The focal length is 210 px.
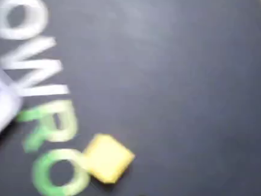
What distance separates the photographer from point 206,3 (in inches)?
7.62

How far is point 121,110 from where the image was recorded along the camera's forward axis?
17.3 cm

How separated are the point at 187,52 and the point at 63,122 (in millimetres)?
119

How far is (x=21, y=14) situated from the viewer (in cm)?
18.0

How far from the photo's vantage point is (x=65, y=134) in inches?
6.58

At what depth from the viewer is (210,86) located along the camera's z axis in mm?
185

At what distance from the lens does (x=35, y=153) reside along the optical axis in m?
0.163

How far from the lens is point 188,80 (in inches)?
7.21

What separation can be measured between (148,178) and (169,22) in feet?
0.431

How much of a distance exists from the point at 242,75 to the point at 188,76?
0.047 m

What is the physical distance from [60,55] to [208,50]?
0.409 feet

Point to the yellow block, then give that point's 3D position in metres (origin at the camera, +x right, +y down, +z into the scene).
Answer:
(107, 157), at (-0.017, 0.044, 0.150)

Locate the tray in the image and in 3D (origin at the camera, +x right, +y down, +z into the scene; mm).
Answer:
[5,99], at (-107, 0, 170)

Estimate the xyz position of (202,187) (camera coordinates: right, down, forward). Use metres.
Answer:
(0.060, 0.075, 0.176)

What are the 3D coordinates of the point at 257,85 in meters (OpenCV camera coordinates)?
(0.107, -0.010, 0.193)

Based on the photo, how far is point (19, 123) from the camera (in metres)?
0.164
